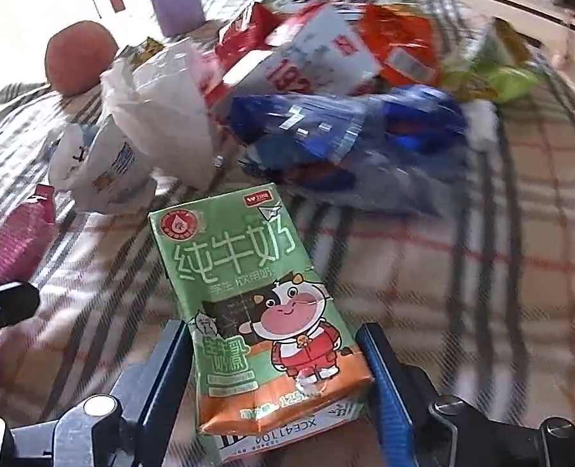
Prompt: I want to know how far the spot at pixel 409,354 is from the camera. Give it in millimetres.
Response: 132

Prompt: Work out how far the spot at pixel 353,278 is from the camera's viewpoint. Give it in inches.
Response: 6.2

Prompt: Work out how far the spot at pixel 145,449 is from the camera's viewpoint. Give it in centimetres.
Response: 6.7

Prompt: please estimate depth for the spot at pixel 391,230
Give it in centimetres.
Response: 16.9

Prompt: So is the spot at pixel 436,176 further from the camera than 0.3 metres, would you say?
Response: nope

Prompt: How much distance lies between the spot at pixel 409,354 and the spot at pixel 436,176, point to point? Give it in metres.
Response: 0.067

